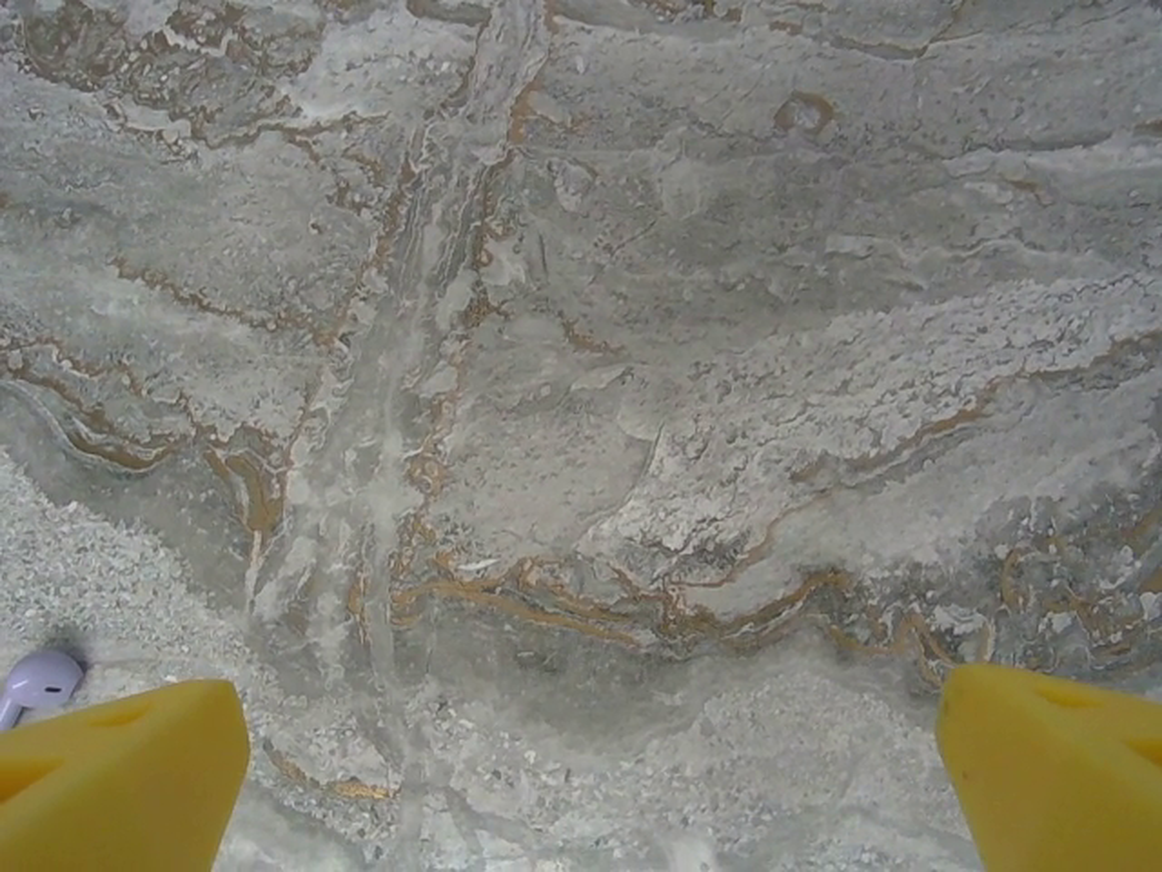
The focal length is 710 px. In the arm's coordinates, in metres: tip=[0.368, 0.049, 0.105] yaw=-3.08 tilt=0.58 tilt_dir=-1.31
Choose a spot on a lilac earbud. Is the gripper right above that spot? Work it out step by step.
Lilac earbud: pixel (46, 676)
Spot straight below the gripper: (636, 612)
Error right in the picture ~ -0.161 m
Error up in the picture ~ -0.019 m
Picture right, in the arm's axes = (cos(yaw), sin(yaw)) = (cos(-3.08), sin(-3.08)) = (-0.998, -0.062)
Picture up, in the arm's axes = (-sin(yaw), cos(yaw)) = (0.062, -0.998)
Move = error right * picture right + error up * picture up = -0.161 * (-0.998, -0.062) + (-0.019) * (0.062, -0.998) = (0.160, 0.029) m
New position = tip + move = (0.368, 0.049) + (0.160, 0.029) = (0.528, 0.078) m
Distance to move = sqrt(0.160**2 + 0.029**2) = 0.163 m
Lined up (within 0.02 m)? 0.163 >= 0.02, so no
